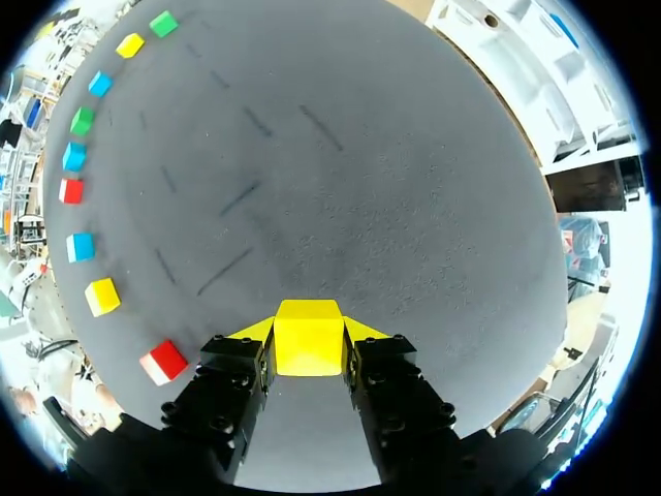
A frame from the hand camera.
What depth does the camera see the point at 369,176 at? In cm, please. 13.6 cm
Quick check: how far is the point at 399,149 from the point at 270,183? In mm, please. 92 mm
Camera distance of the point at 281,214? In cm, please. 14.1 cm
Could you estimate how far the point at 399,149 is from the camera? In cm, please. 13.4 cm
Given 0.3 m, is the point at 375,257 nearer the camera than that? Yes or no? yes
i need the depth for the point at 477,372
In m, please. 0.139 m
